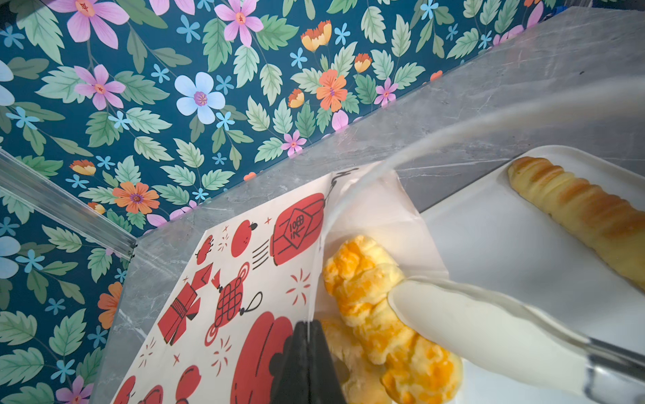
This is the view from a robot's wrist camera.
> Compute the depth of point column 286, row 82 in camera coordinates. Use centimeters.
The distance between the lens and point column 286, row 82 is 46.3 centimeters.
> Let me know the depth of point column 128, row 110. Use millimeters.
Point column 128, row 110 appears at a camera distance of 396 millimeters.
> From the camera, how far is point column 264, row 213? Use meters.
From the viewpoint of this photo, point column 264, row 213 is 0.212 meters away.
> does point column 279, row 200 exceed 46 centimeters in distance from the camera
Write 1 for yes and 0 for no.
0
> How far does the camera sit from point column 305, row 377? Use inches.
The z-distance from the camera to point column 305, row 377 is 2.6 inches.
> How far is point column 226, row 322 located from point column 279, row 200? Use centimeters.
Taking depth into account, point column 226, row 322 and point column 279, row 200 are 9.8 centimeters apart.
